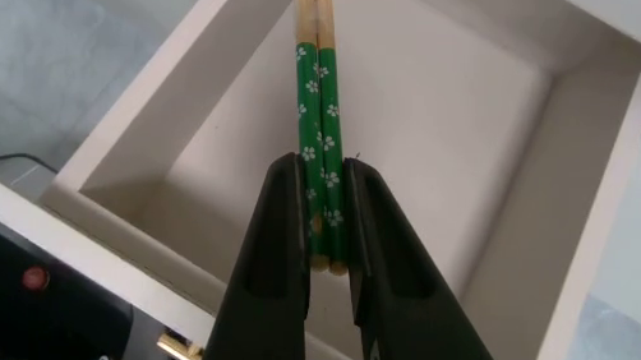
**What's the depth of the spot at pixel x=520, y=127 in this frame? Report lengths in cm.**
Approximately 47.2 cm.

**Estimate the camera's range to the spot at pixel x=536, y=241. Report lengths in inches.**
Approximately 13.8 in.

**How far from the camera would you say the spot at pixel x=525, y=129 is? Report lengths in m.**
Approximately 0.471 m.

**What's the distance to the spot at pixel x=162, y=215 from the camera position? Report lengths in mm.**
Approximately 402 mm.

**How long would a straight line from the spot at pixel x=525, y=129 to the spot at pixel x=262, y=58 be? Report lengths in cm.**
Approximately 29.7 cm.

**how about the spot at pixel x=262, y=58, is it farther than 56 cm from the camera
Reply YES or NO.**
NO.

